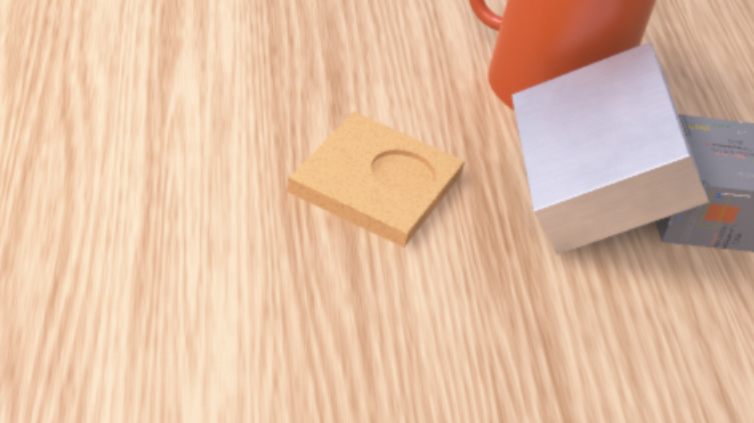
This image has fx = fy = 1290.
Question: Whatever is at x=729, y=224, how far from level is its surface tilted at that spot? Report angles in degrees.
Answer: about 90°

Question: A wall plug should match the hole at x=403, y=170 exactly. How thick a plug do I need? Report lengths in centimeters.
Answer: about 4 cm

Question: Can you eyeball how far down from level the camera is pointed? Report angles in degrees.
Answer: about 41°

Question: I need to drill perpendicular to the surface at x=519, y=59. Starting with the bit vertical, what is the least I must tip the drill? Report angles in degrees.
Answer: about 90°

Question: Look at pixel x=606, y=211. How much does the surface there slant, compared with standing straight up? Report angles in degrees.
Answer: about 0°

